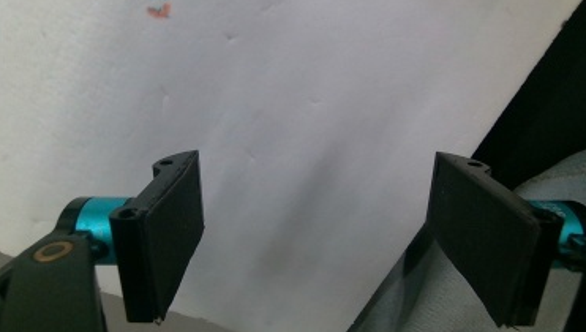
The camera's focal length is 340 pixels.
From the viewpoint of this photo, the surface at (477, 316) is 0.179 m away.
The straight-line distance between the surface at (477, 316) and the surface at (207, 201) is 0.148 m.
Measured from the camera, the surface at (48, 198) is 0.157 m away.
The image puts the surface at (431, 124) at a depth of 0.150 m.
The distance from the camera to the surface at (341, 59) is 0.142 m.
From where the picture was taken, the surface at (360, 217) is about 0.162 m away.
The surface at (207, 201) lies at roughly 0.158 m from the camera.
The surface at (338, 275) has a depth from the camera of 0.171 m.
